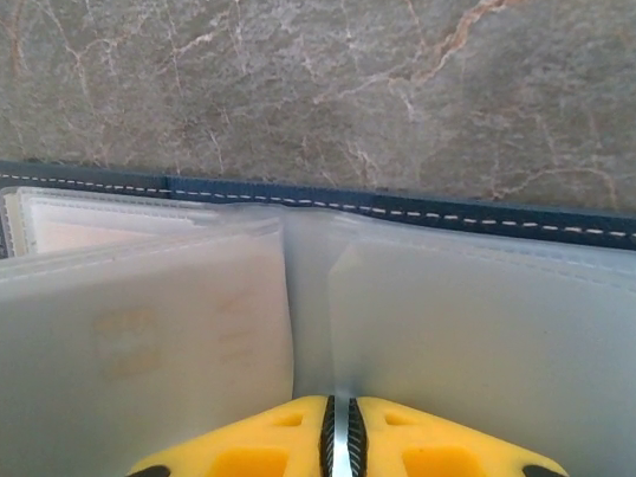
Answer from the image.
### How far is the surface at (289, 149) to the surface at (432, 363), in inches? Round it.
about 2 inches

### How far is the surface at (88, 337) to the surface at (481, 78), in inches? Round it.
about 3 inches

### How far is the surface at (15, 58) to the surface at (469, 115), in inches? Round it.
about 4 inches

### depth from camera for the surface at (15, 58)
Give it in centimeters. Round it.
about 11 centimeters

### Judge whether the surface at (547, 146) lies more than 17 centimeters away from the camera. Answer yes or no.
no

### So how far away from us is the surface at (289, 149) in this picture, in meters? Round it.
about 0.09 meters

